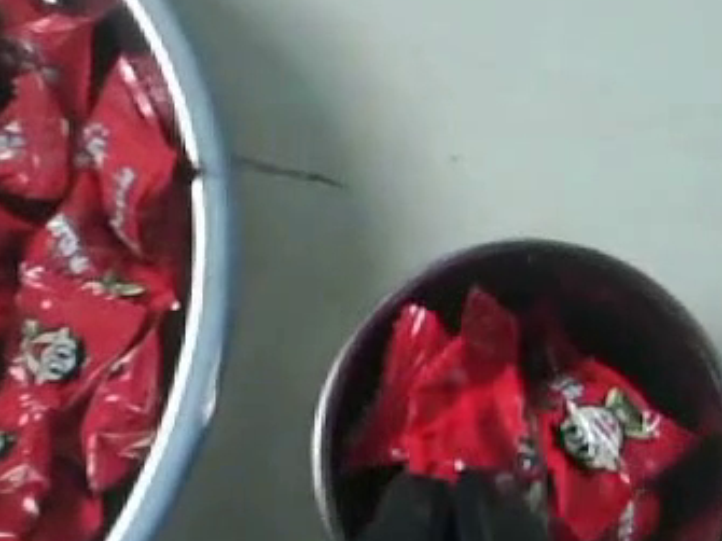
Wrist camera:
**Question:** Tell me how far into the scene the steel bowl located at column 203, row 246 sits, measured from the camera. Give it in millimeters.
**Answer:** 217 millimeters.

**Question:** The point at column 253, row 67 to the steel bowl located at column 203, row 246, how far in millimeters?
**Answer:** I get 68 millimeters.

**Question:** What distance is the point at column 539, row 317 from the camera at in millimeters?
**Answer:** Around 178 millimeters.

